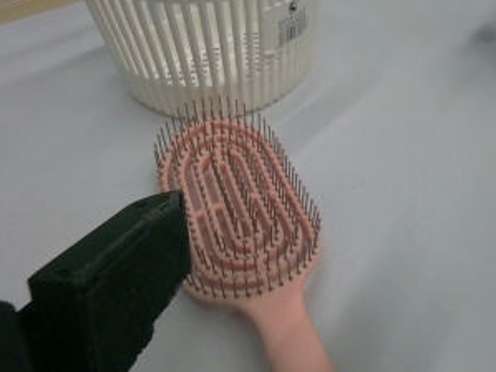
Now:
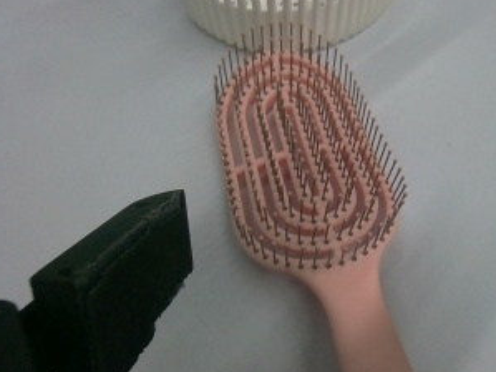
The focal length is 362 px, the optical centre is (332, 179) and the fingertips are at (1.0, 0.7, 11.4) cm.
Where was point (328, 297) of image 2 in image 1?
[259, 318]
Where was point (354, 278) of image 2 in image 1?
[281, 299]
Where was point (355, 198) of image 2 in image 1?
[282, 235]
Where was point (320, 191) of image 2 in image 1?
[251, 233]
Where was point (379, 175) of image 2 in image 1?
[302, 214]
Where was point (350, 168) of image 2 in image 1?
[277, 211]
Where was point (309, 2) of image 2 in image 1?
[234, 76]
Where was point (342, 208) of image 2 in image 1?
[270, 244]
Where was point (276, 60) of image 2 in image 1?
[208, 126]
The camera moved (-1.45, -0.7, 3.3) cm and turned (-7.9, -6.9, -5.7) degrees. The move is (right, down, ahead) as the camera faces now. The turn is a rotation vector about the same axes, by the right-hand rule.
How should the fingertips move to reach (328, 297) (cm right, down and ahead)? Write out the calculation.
Match in image 1: (259, 318)
Lens distortion: small
With the camera's turn undone = (259, 318) rotated by (7.9, 6.9, 5.7) degrees = (295, 256)
Disparity in y = 256 - 297 = -41 px
Pixels from centre = 256 - 179 = 77 px
Depth = (focal length × move down - pixels from centre × move ahead) / disparity = (362 × (-0.7) - 77 × 3.3) / (-41) = (-253.4 - 254.1) / (-41) = -507.5 / (-41) = 12.4 cm
Right of the camera = (x - centre x) × depth / focal length = (328 - 332) × 12.4 / 362 = -0.1 cm
Down from the camera = (y - centre y) × depth / focal length = (297 - 179) × 12.4 / 362 = 4.0 cm
Offset = (right, down, depth) - fingertips = (-0.1, 4.0, 12.4) - (1.0, 0.7, 11.4) = (-1.1, 3.3, 1.0) cm
If I closed now, would that point be between the fingertips? no
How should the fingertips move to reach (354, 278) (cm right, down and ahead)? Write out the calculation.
Match in image 1: (281, 299)
Lens distortion: small
With the camera's turn undone = (281, 299) rotated by (7.9, 6.9, 5.7) degrees = (317, 242)
Disparity in x = 317 - 354 = -37 px
Pixels from centre = 317 - 332 = -15 px
Depth = (focal length × move right - pixels from centre × move ahead) / disparity = (362 × (-1.45) - (-15) × 3.3) / (-37) = (-524.9 - (-49.5)) / (-37) = -475.4 / (-37) = 12.8 cm
Right of the camera = (x - centre x) × depth / focal length = (354 - 332) × 12.8 / 362 = 0.8 cm
Down from the camera = (y - centre y) × depth / focal length = (278 - 179) × 12.8 / 362 = 3.5 cm
Offset = (right, down, depth) - fingertips = (0.8, 3.5, 12.8) - (1.0, 0.7, 11.4) = (-0.2, 2.8, 1.4) cm
If I closed now, would that point be between the fingertips? no
